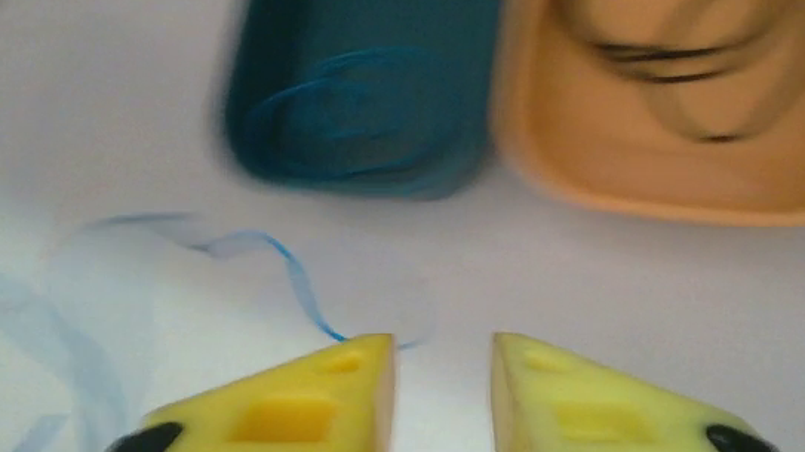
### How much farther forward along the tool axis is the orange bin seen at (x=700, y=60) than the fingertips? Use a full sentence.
The approach-axis offset between the TCP and the orange bin seen at (x=700, y=60) is 241 mm.

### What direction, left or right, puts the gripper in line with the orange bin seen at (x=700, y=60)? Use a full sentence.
To reach the orange bin seen at (x=700, y=60), the hand has to go right.

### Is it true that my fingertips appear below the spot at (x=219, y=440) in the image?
No.

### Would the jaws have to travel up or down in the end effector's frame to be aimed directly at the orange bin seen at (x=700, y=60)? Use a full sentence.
In gripper coordinates, pointing straight at the orange bin seen at (x=700, y=60) requires the gripper to move down.

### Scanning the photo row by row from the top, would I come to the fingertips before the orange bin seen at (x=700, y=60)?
No.

